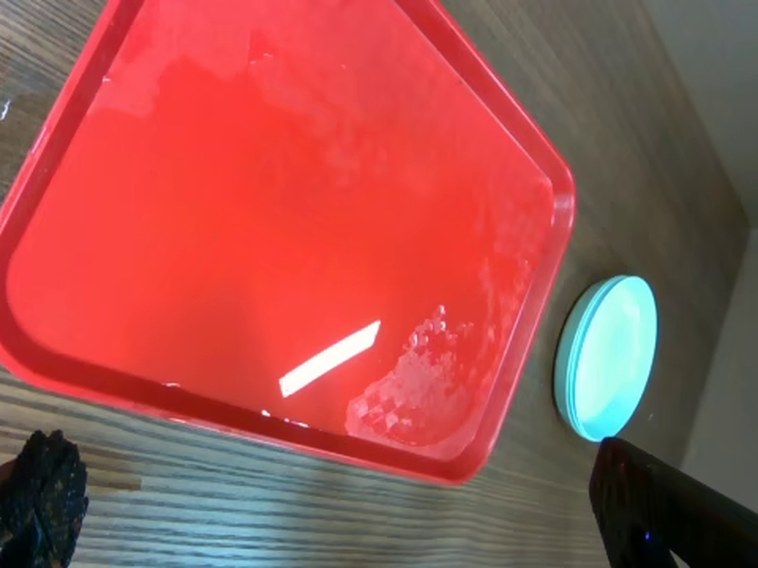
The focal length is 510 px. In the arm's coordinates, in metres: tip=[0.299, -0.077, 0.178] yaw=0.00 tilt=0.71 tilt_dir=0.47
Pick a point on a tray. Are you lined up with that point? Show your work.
Tray: at (267, 261)
Spot straight below the gripper: (95, 304)
Gap right in the picture ≈ 0.095 m
Gap up in the picture ≈ 0.016 m
Picture right, in the arm's axes = (cos(yaw), sin(yaw)) = (cos(0.00), sin(0.00)) = (1.000, 0.000)
Picture up, in the arm's axes = (-sin(yaw), cos(yaw)) = (0.000, 1.000)
Move = gap right · picture right + gap up · picture up = 0.095 · (1.000, 0.000) + 0.016 · (0.000, 1.000) = (0.095, 0.016) m
Goal = tip + move = (0.299, -0.077) + (0.095, 0.016) = (0.394, -0.061) m
Length of the move = √(0.095² + 0.016²) = 0.096 m
Lined up (within 0.02 m)? 0.096 ≥ 0.02, so no
